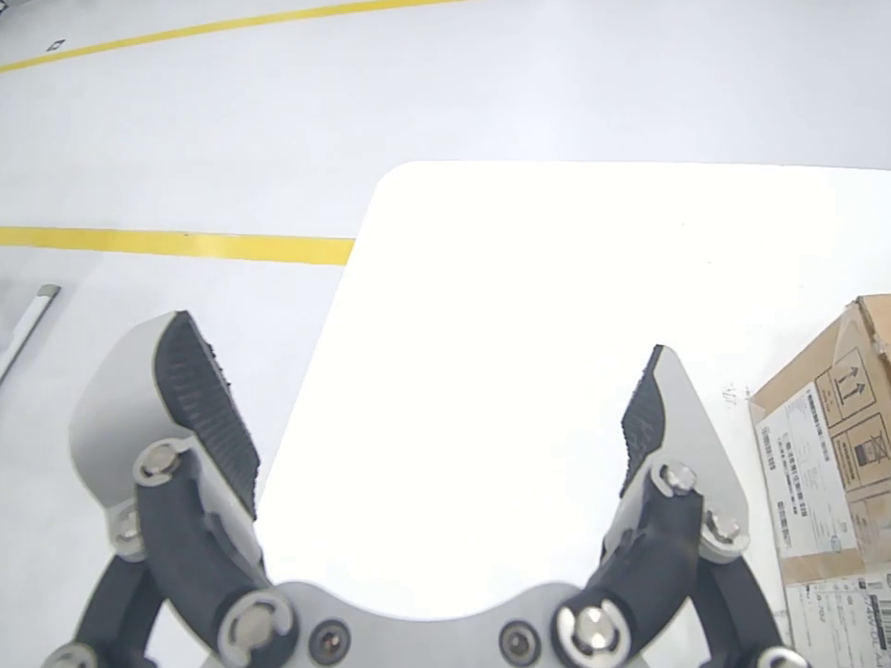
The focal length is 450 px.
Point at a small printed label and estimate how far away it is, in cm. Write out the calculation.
Pixel: (805, 486)
Edges: (784, 404), (819, 552)
Apparent size = sqrt((819 - 784)**2 + (552 - 404)**2) = 152 px
Physical size ~ 10.0 cm
Depth = focal length * physical size / apparent size = 450 * 10.0 / 152 = 29.6 cm
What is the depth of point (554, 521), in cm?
36.7
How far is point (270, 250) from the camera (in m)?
1.470
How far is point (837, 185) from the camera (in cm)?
45.7
